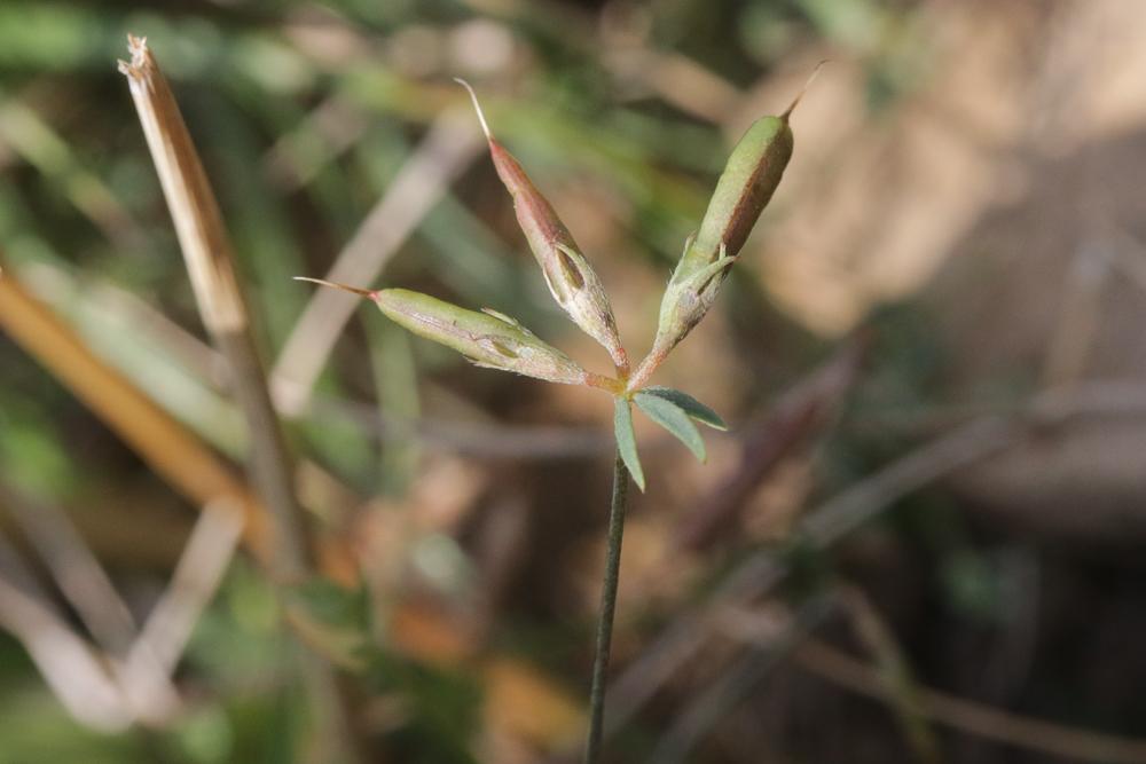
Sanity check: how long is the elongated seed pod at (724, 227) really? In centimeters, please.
1.5 cm
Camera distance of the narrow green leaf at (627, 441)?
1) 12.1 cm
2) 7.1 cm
2)
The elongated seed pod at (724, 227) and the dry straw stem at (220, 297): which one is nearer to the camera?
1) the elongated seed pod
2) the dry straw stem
1)
